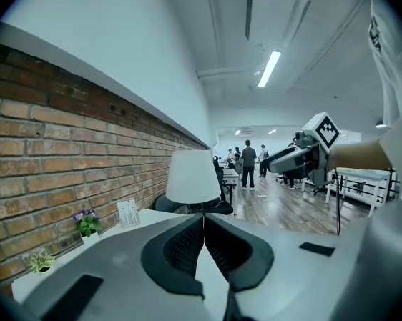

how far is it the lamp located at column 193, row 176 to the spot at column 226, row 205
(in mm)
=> 1146 mm
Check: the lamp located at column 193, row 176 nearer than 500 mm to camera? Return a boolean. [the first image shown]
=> true
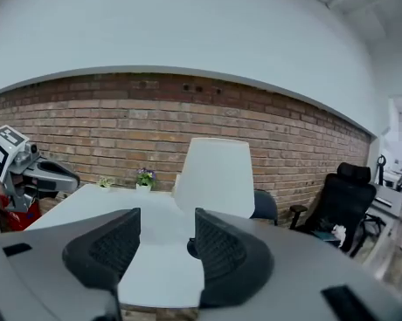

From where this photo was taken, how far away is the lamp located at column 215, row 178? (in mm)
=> 286 mm
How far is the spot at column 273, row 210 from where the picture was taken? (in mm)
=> 858 mm
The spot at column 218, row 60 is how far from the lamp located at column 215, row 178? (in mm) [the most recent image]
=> 580 mm
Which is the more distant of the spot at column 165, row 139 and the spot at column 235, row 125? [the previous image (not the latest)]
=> the spot at column 235, row 125
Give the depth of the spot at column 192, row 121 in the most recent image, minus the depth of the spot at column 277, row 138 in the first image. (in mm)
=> -3523 mm
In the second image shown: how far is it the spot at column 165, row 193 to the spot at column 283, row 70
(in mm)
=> 1011 mm
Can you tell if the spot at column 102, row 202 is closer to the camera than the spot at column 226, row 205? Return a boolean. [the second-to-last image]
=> true
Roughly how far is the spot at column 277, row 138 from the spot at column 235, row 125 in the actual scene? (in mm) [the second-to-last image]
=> 2485 mm
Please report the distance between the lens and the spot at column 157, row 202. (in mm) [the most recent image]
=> 660 mm
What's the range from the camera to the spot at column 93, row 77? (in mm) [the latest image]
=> 506 mm
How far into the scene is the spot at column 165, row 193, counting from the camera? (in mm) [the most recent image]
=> 760 mm
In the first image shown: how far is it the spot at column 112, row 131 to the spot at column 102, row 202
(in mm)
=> 360 mm
